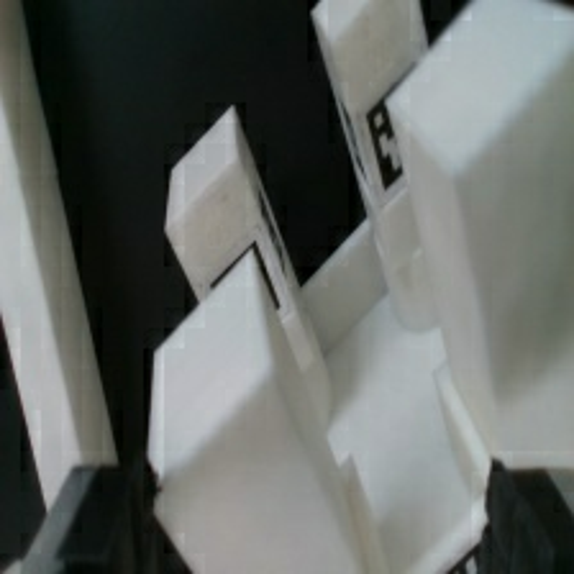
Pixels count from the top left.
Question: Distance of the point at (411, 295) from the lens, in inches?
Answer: about 7.4 inches

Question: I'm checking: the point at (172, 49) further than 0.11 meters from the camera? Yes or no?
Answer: yes

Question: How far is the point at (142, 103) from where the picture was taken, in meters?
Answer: about 0.199 meters

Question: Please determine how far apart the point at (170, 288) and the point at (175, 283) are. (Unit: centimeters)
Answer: about 0.3 centimeters

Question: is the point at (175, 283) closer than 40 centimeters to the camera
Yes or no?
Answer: yes

